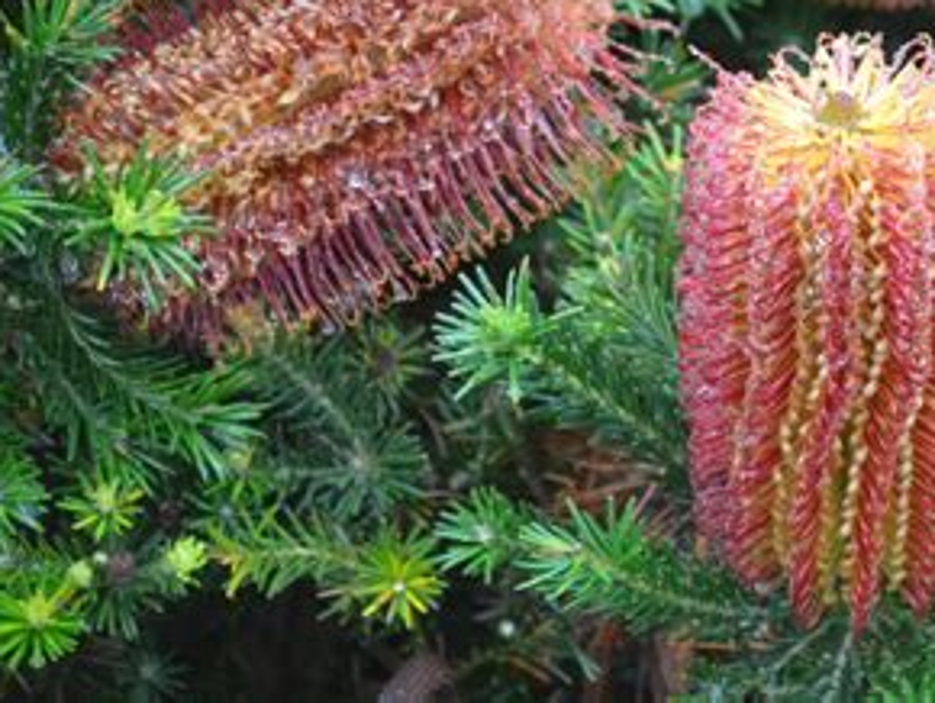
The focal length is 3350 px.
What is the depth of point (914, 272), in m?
0.67
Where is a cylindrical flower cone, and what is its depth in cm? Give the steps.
Pixel: (849, 317)
Endpoints: (856, 627), (868, 40)
Size in pixels = sqrt((868 - 856)^2 + (627 - 40)^2) = 587 px
Physical size ≈ 12.0 cm
Depth = focal length * physical size / size in pixels = 3350 * 12.0 / 587 = 68.5 cm
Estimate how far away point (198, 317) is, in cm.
74.2
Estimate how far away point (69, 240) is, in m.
0.70
